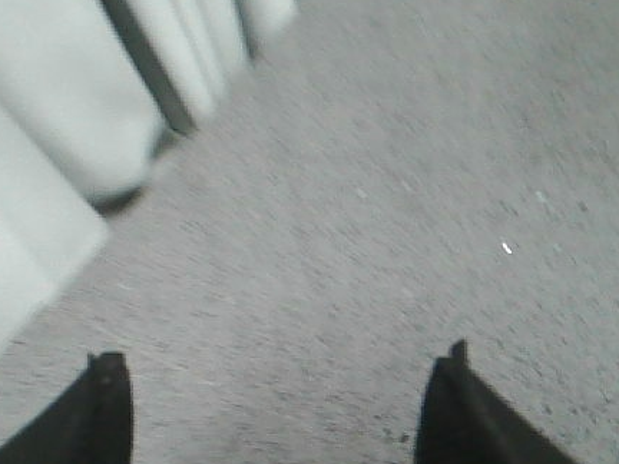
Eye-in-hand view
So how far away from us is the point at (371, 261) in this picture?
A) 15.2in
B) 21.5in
A) 15.2in
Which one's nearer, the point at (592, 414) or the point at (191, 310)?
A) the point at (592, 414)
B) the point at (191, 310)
A) the point at (592, 414)
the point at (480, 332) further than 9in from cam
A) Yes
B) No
A) Yes
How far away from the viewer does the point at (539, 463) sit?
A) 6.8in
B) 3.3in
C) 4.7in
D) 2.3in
B) 3.3in
